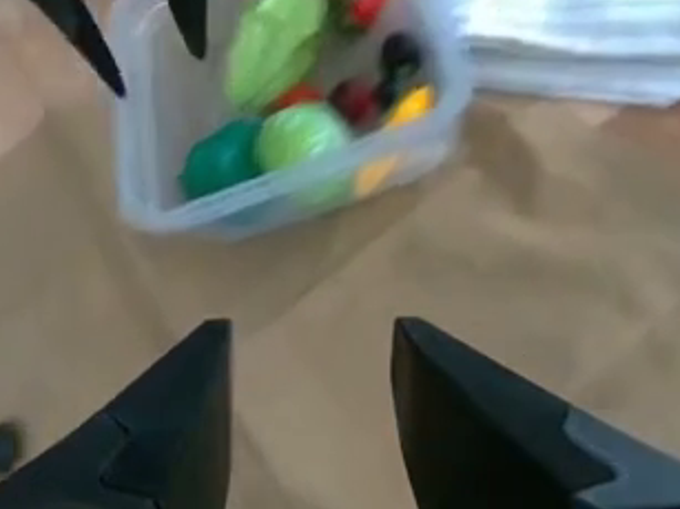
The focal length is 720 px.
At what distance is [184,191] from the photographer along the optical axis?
1.204ft

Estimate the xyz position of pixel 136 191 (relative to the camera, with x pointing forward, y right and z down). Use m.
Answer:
(0.333, -0.098, -0.030)

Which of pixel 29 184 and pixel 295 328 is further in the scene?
pixel 29 184

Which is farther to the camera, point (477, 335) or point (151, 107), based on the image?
point (151, 107)

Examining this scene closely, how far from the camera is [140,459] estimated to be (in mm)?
63

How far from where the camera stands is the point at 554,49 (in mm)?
355

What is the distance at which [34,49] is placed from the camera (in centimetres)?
50.6

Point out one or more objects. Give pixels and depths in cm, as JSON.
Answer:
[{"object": "tupperware", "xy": [284, 69], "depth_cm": 38.3}]

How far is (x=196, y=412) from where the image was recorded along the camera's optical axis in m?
0.073

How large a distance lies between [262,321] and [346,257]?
0.053 meters

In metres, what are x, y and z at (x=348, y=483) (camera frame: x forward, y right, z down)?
(0.319, 0.003, 0.099)

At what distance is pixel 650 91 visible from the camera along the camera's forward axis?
0.347 metres

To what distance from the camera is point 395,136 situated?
303 millimetres

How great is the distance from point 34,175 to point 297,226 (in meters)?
0.197

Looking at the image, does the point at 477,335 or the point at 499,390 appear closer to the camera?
the point at 499,390

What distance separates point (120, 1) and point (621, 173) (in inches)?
10.84

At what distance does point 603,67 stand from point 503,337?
0.140 m

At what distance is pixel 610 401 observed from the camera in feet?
1.003
